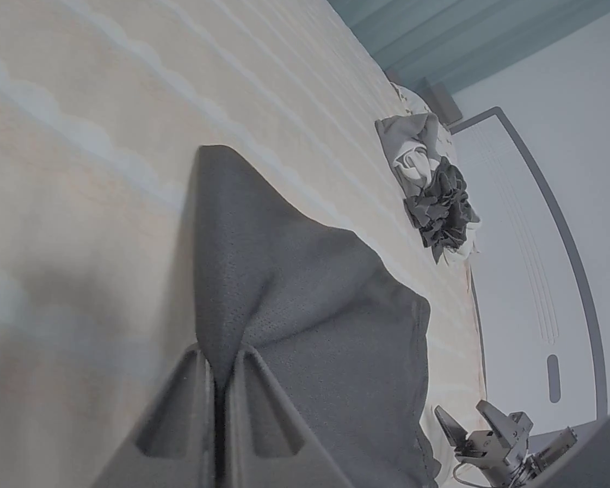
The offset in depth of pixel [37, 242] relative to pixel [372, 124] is -47.5 cm.
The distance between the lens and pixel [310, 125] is 28.7 cm.
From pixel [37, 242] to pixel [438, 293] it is 65.1 cm.
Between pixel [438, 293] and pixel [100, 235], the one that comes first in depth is pixel [100, 235].
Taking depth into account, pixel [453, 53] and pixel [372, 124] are 140.7 cm apart.
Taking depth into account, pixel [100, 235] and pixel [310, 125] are 24.7 cm apart.
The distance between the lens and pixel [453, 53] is 139.3 cm.
